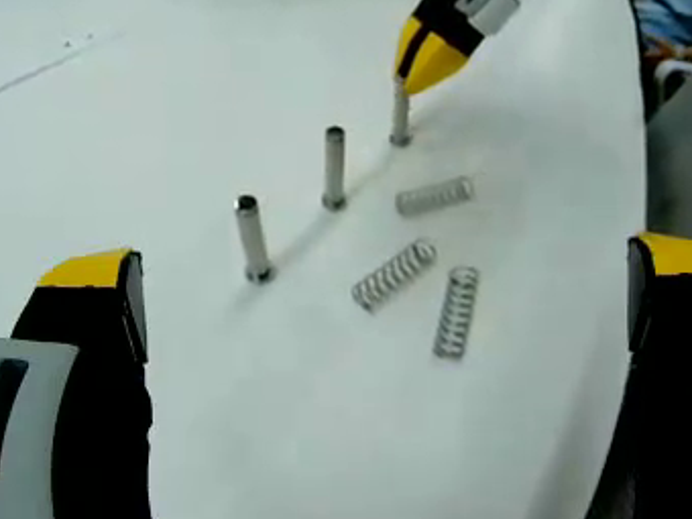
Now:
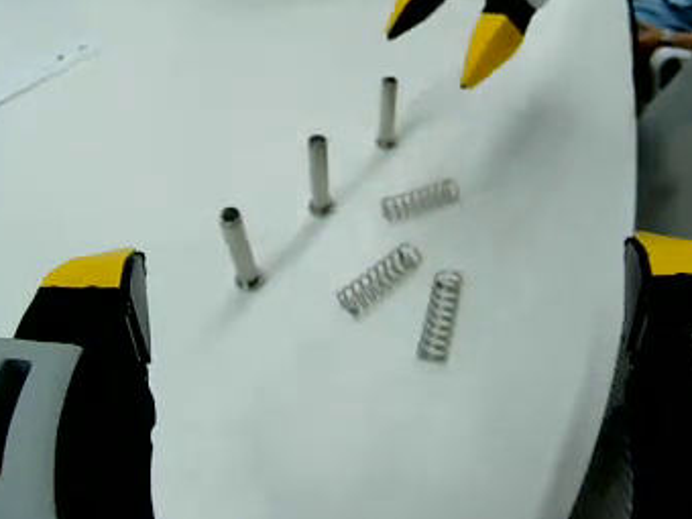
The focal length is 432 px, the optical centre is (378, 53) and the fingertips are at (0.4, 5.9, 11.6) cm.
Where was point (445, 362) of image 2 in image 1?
[461, 359]
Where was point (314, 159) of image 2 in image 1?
[330, 152]
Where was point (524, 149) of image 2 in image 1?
[536, 150]
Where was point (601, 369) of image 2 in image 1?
[610, 371]
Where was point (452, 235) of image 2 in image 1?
[467, 232]
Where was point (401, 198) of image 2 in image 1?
[416, 194]
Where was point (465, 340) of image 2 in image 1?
[480, 338]
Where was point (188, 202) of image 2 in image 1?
[197, 193]
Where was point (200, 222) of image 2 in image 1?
[211, 214]
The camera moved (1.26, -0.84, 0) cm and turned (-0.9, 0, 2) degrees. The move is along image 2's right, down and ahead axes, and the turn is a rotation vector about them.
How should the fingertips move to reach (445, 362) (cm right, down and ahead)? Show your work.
Match in image 1: (461, 359)
Lens distortion: too large to triangulate
Estimated depth ≈ 17.6 cm
Right of the camera ≈ 3.4 cm
Down from the camera ≈ 15.7 cm
Offset = (right, down, depth) − fingertips = (3.4, 15.7, 17.6) − (0.4, 5.9, 11.6) = (3.0, 9.8, 6.0) cm
Would closing now pinch that exact spot? no
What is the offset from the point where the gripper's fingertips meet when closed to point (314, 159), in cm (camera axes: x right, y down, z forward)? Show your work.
Match in image 1: (330, 152)
Lens distortion: too large to triangulate
Estimated depth ≈ 24.7 cm
Right of the camera ≈ -3.7 cm
Down from the camera ≈ 6.3 cm
Offset = (right, down, depth) − fingertips = (-3.7, 6.3, 24.7) − (0.4, 5.9, 11.6) = (-4.1, 0.4, 13.1) cm
Would closing now pinch that exact spot? no
